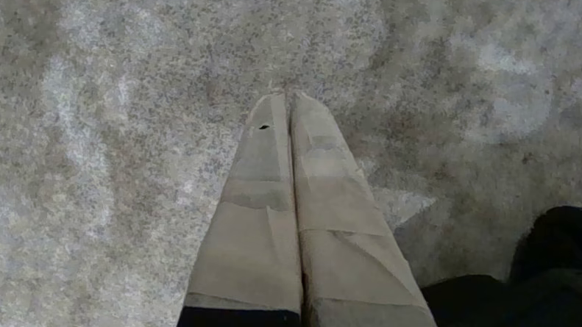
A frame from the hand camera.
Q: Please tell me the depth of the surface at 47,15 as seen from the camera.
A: approximately 44.1 cm
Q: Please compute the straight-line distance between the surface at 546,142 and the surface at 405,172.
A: approximately 14.8 cm
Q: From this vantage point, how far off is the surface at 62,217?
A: approximately 50.7 cm
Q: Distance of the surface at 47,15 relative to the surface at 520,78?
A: approximately 47.8 cm
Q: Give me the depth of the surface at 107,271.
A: approximately 53.1 cm
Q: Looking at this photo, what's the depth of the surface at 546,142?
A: approximately 52.4 cm
